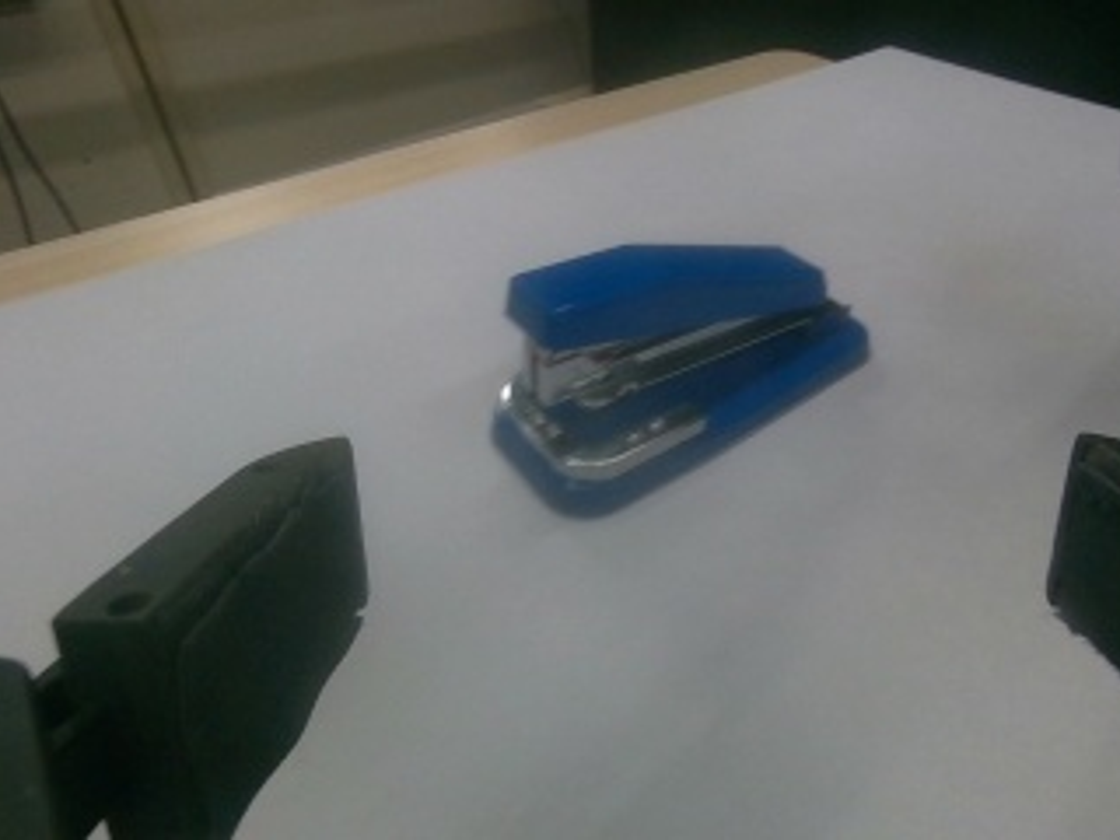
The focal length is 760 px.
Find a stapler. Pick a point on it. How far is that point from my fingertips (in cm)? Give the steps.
Where the fingertips would meet: at (692, 471), depth ≈ 11.4 cm
Stapler: at (684, 337), depth ≈ 23.6 cm
Ahead = object depth − fingertip depth = 23.6 − 11.4 = 12.2 cm
Right of the fingertips ≈ 0.8 cm
Down from the fingertips ≈ -3.3 cm
Total distance = √(ahead² + right² + down²) = √(12.2² + 0.8² + (-3.3)²) = 12.7 cm
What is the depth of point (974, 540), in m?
0.21
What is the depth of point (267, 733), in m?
0.07
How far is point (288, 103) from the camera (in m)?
1.36
